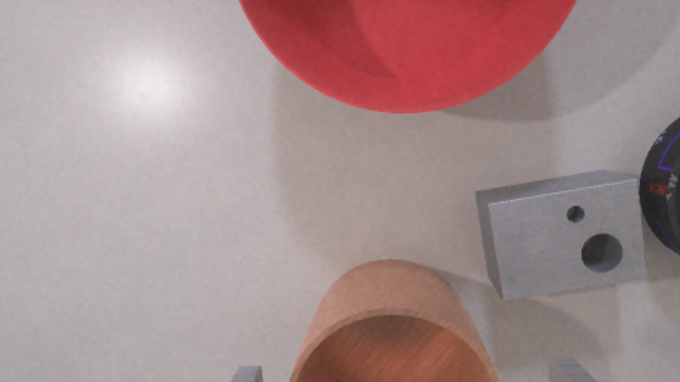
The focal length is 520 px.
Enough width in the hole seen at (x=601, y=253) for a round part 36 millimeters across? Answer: No.
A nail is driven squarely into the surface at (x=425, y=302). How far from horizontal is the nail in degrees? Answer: 1
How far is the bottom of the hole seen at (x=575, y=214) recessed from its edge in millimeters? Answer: 14
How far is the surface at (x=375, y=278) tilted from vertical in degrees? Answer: 2
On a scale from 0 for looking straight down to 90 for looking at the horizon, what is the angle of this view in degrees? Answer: 10
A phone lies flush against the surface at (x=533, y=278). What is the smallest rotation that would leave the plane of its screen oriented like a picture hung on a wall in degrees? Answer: 90
